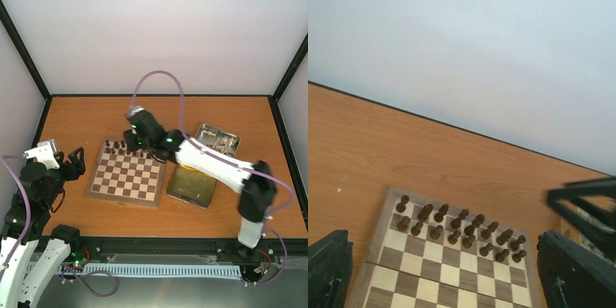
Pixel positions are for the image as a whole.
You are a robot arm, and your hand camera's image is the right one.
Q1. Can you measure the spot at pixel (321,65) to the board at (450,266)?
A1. 55 centimetres.

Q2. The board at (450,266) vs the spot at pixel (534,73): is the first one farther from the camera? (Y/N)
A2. N.

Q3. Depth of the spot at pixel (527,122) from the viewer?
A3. 77 centimetres.

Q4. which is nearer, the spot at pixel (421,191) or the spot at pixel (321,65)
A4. The spot at pixel (421,191).

